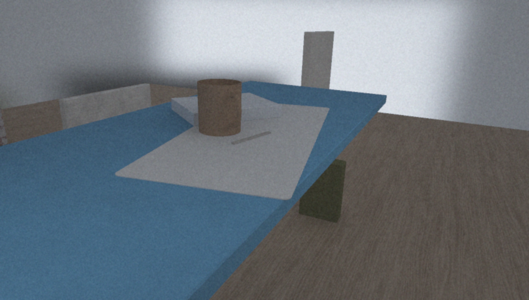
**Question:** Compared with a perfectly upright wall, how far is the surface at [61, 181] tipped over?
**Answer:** 90 degrees

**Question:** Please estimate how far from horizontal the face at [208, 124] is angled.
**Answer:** 89 degrees

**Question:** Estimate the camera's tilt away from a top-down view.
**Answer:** 71 degrees

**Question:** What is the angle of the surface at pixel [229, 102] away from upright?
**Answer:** 1 degree

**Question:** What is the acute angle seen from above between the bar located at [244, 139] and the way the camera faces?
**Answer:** 40 degrees

